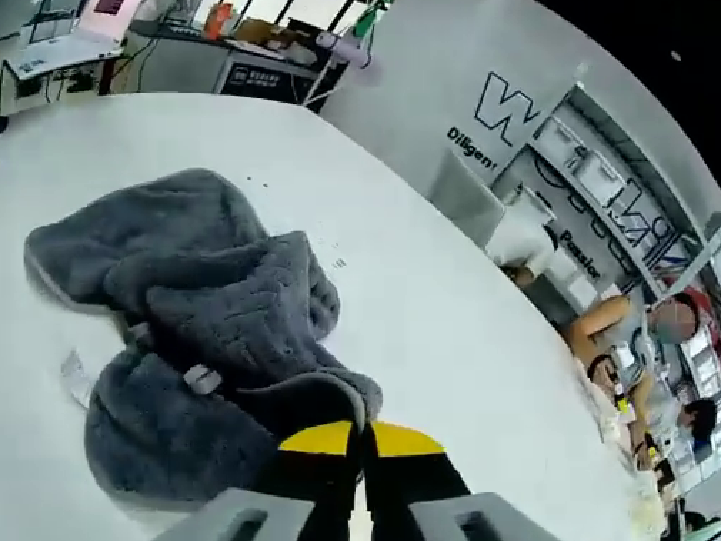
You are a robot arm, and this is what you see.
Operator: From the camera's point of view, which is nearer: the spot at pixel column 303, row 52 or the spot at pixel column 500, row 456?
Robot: spot at pixel column 500, row 456
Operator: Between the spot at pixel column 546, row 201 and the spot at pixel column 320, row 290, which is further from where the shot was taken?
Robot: spot at pixel column 546, row 201
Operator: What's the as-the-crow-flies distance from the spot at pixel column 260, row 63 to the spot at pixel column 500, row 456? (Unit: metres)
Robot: 2.50
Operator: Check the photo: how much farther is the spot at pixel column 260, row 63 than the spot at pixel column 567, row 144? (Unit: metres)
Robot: 0.31
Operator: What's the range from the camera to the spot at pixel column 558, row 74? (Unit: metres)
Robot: 1.66
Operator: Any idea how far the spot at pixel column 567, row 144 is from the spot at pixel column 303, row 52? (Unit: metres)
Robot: 2.17
